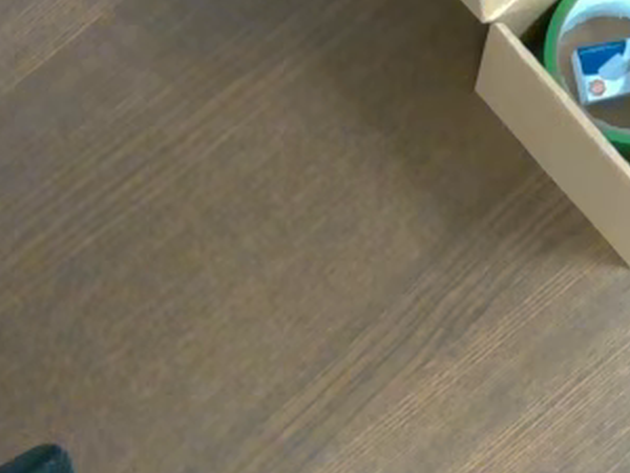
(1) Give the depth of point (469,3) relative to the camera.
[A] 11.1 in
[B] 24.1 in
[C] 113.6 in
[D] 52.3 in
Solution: A
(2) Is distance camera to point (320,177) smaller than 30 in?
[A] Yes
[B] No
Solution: A
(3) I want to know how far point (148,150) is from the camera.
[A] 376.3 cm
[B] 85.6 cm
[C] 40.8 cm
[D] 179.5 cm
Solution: C
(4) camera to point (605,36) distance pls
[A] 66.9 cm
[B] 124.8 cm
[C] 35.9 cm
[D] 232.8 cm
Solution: C
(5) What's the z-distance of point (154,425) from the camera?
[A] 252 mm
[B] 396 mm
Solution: B
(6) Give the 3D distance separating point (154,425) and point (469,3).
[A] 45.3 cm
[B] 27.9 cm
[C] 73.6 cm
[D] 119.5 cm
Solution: B
